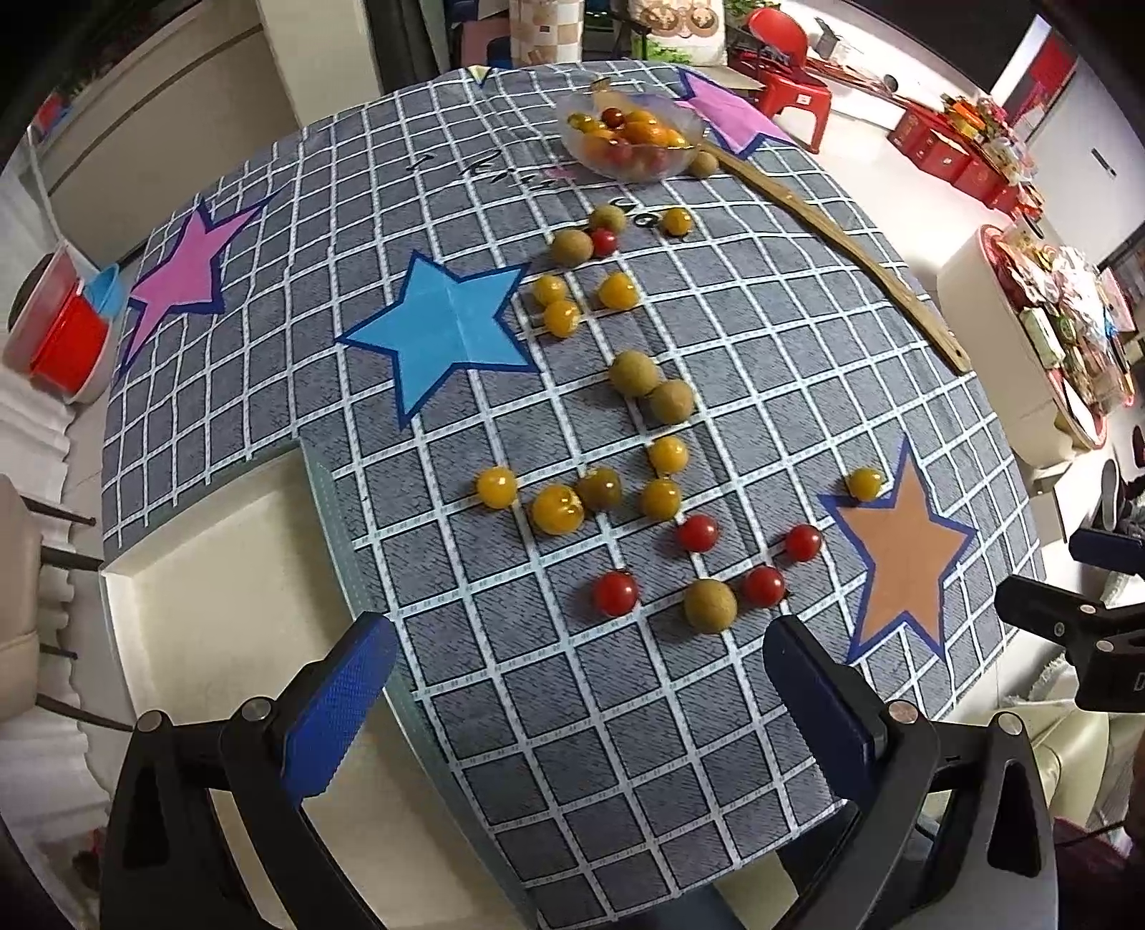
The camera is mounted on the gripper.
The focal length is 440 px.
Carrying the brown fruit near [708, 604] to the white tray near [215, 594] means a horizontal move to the left in the frame.
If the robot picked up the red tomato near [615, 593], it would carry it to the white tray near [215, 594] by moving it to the left in the frame.
